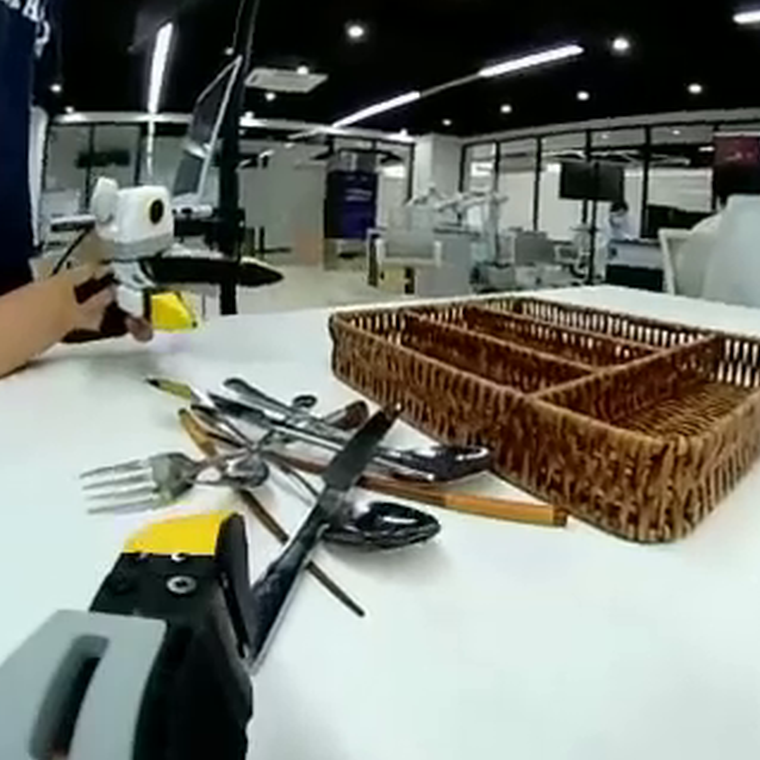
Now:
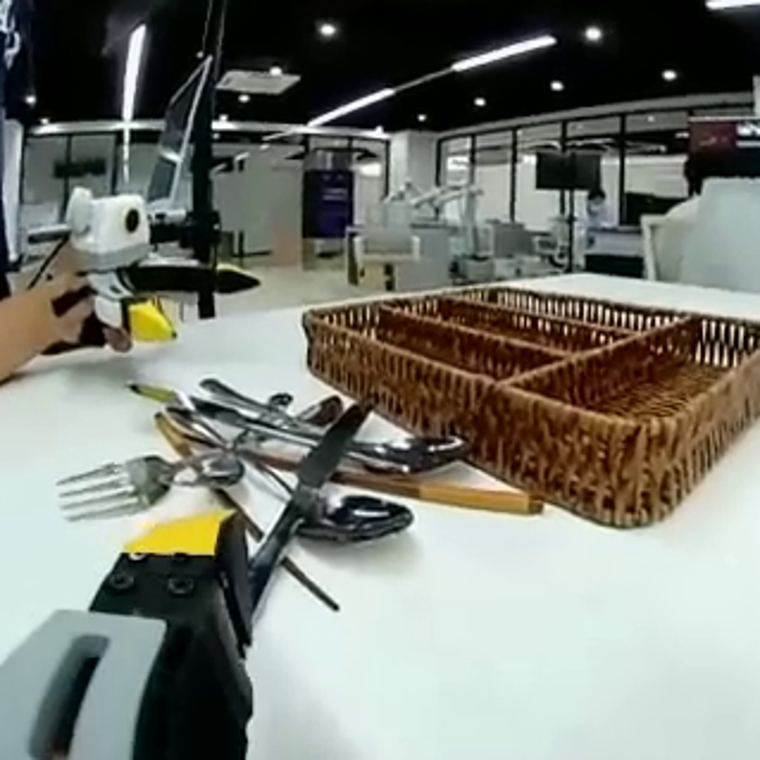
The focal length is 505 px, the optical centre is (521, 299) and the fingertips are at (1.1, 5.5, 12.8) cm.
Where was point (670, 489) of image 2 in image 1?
[693, 507]
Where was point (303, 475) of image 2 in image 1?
[329, 479]
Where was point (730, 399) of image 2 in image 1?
[753, 420]
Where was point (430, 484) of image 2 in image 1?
[455, 493]
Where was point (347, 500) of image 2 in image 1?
[375, 506]
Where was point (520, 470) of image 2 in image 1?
[545, 482]
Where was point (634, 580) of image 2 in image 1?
[656, 594]
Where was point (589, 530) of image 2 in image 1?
[613, 544]
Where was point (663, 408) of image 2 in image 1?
[686, 426]
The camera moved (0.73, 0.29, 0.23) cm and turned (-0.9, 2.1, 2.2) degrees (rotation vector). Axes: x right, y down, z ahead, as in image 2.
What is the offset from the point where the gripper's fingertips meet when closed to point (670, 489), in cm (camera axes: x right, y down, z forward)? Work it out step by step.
In image 1: (693, 507)
Lens distortion: too large to triangulate
Depth by eye: about 21.2 cm
Right of the camera: about 6.8 cm
Down from the camera: about 8.7 cm
From the fingertips = (right, down, depth) - fingertips = (6.8, 8.7, 21.2) - (1.1, 5.5, 12.8) = (5.7, 3.2, 8.4) cm
Would closing now pinch that exact spot? no
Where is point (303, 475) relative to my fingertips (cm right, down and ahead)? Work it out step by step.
In image 1: (329, 479)
Lens distortion: too large to triangulate
Depth by eye: about 22.3 cm
Right of the camera: about -10.8 cm
Down from the camera: about 8.7 cm
From the fingertips = (right, down, depth) - fingertips = (-10.8, 8.7, 22.3) - (1.1, 5.5, 12.8) = (-11.9, 3.2, 9.5) cm
Would closing now pinch that exact spot? no
